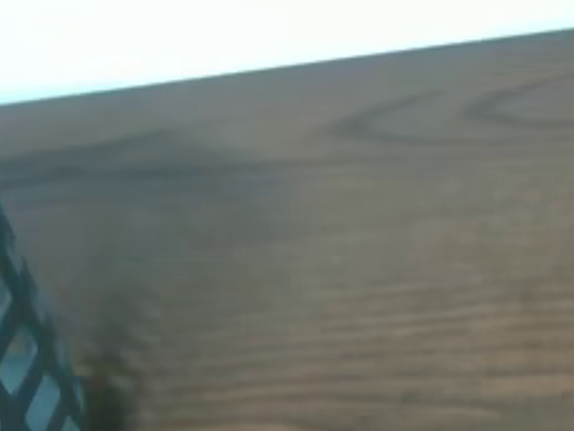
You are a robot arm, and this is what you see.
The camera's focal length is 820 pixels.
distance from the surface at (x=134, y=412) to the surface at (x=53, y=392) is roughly 82 mm
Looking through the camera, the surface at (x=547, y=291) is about 381 mm away.
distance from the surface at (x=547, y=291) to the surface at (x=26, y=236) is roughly 306 mm
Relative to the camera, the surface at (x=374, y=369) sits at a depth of 370 mm.
